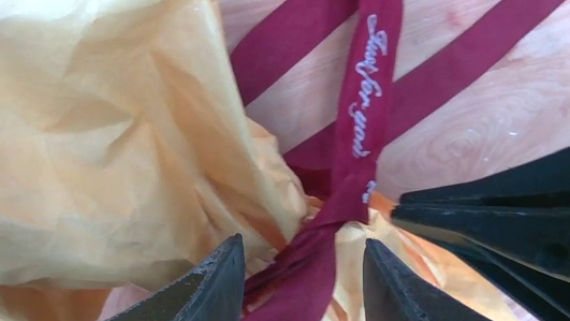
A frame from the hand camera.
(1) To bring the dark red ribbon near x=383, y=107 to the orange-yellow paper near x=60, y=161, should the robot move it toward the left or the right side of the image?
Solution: left
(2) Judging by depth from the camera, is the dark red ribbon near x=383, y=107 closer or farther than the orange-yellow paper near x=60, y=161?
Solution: farther
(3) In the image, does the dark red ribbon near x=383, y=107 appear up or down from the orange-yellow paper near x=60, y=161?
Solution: up
